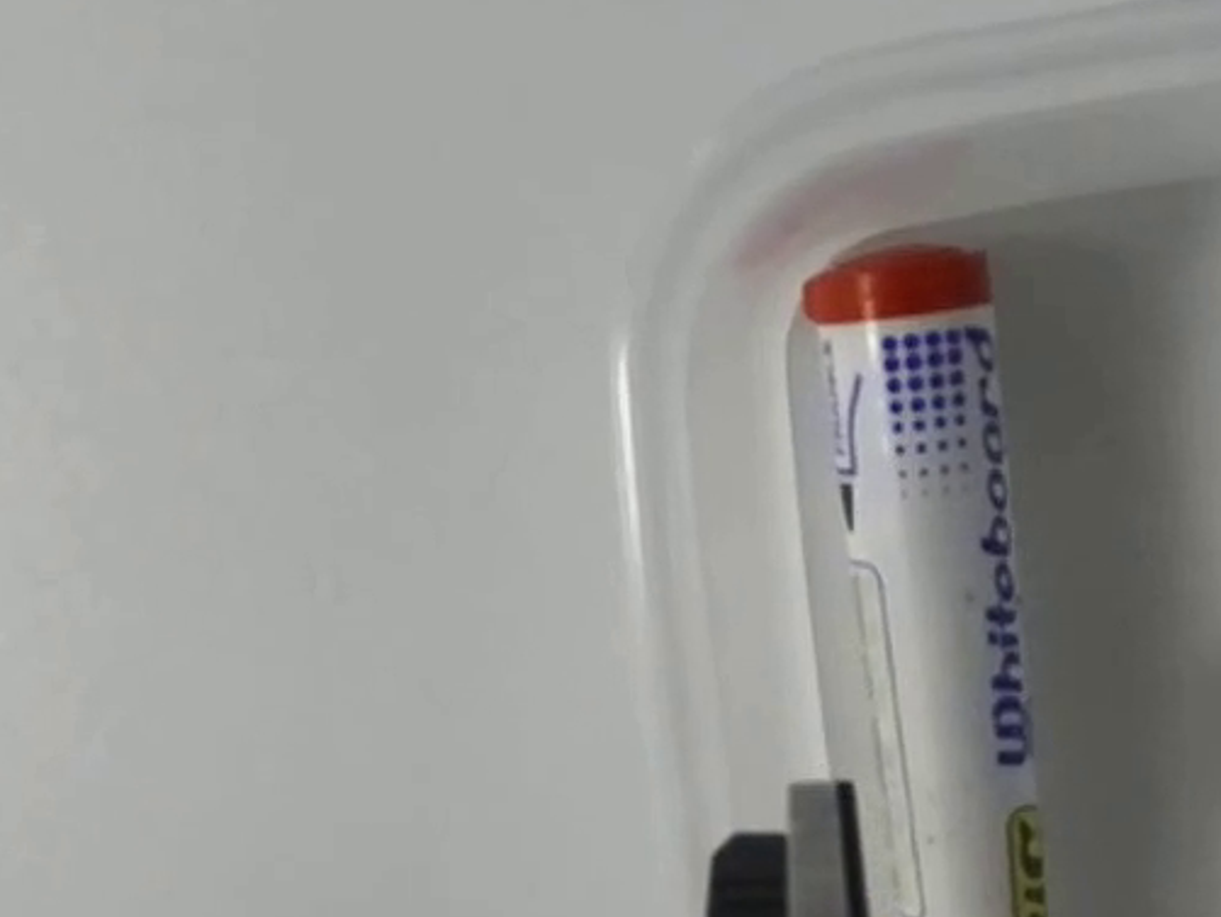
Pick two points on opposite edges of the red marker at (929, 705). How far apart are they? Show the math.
Real size ≈ 1.8 cm
Endpoints: (870, 712), (1025, 695)
Apparent size = √((1025 - 870)² + (712 - 695)²) = 156 px
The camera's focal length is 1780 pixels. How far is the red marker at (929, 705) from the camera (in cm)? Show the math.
Depth = focal length · real size / apparent size = 1780 · 1.8 / 156 = 20.5 cm
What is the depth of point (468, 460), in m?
0.212
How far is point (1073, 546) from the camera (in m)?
0.215
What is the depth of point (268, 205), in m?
0.205
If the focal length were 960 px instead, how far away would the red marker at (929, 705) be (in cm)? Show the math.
Depth = focal length · real size / apparent size = 960 · 1.8 / 156 = 11.1 cm
